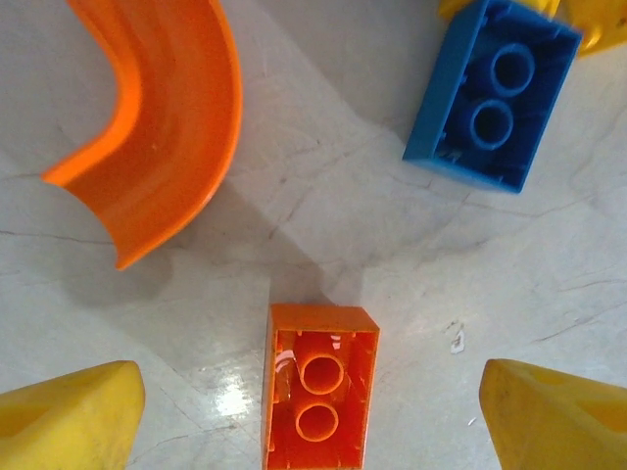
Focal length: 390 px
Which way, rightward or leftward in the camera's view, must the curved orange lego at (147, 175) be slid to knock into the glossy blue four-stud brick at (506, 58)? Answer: Rightward
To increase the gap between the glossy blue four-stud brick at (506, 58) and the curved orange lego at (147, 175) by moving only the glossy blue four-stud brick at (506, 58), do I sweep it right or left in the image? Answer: Right
